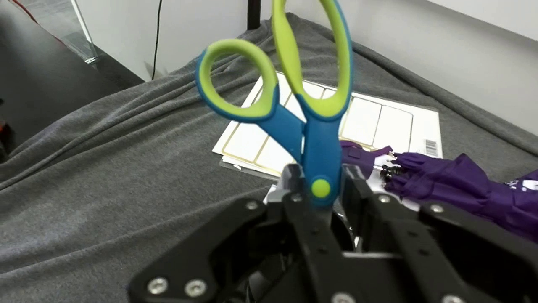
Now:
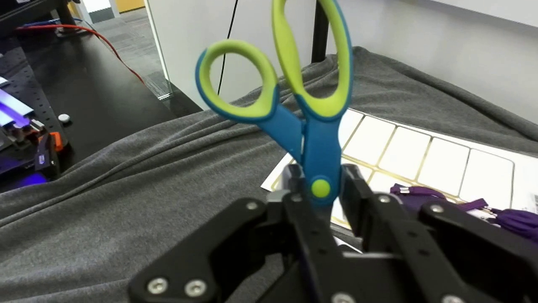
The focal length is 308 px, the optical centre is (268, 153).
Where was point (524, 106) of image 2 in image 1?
[422, 67]
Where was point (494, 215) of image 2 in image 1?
[395, 157]
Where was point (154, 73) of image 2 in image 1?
[73, 34]
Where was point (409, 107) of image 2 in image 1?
[335, 70]
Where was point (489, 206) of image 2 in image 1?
[393, 151]
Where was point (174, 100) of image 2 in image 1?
[101, 65]
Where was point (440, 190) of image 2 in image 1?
[359, 142]
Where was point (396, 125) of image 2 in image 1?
[324, 88]
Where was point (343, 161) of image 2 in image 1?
hidden
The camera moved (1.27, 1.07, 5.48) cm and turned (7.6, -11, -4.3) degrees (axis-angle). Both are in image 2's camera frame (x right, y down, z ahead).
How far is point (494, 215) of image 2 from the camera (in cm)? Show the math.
Same point in image 1: (395, 157)
Lens distortion: small
With the camera's turn undone = (395, 157) rotated by (-7.6, 11, 4.3) degrees = (471, 214)
Disparity in x = 471 − 494 = -23 px
Pixels from centre = 471 − 268 = 203 px
Depth = (focal length × move right − pixels from centre × move ahead) / disparity = (308 × 1.27 − 203 × 5.48) / (-23) = (391.16 − 1112.44) / (-23) = -721.28 / (-23) = 31.4 cm
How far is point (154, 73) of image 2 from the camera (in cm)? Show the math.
Same point in image 1: (73, 34)
Lens distortion: small
With the camera's turn undone = (73, 34) rotated by (-7.6, 11, 4.3) degrees = (160, 77)
Disparity in x = 160 − 154 = 6 px, too small to triangulate
Estimated depth ≈ 200.2 cm
